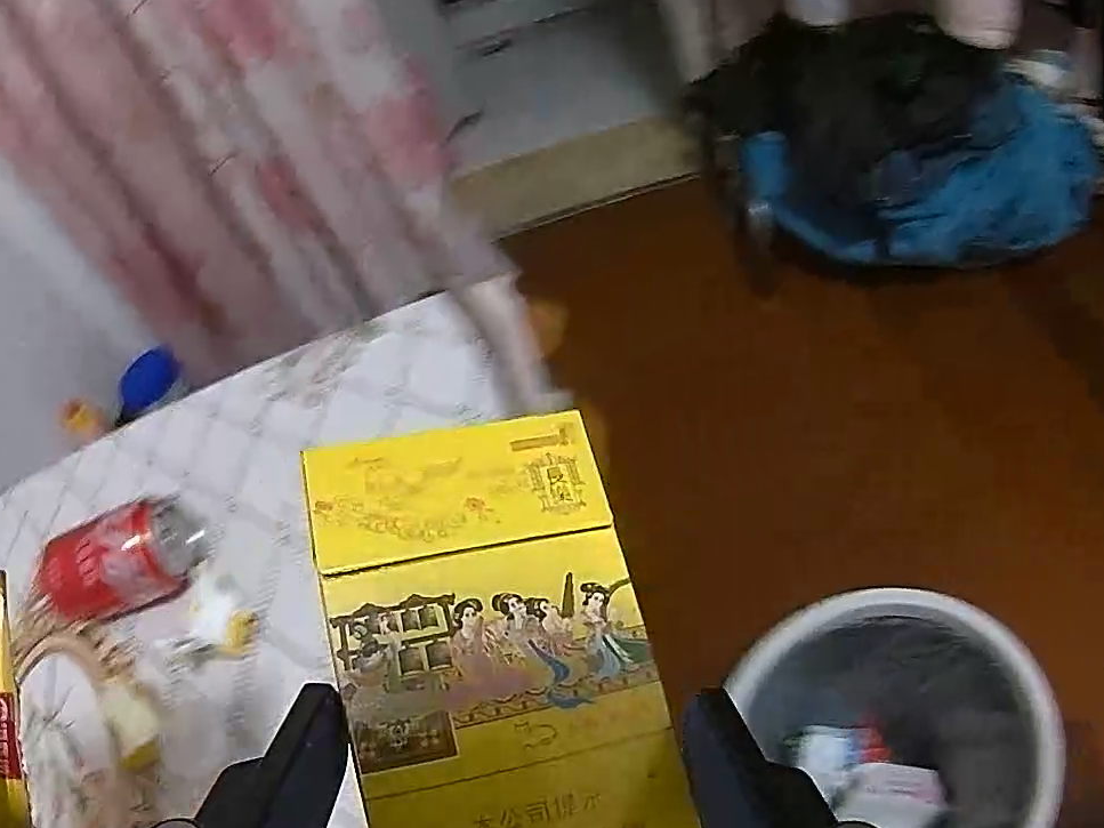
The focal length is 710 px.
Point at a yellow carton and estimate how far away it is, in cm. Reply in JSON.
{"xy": [506, 715], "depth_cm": 10.9}
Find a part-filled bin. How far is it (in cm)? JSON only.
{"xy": [901, 724], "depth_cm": 54.3}
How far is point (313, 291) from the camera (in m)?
1.10
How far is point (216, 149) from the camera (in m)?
0.86
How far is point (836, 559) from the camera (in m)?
0.76
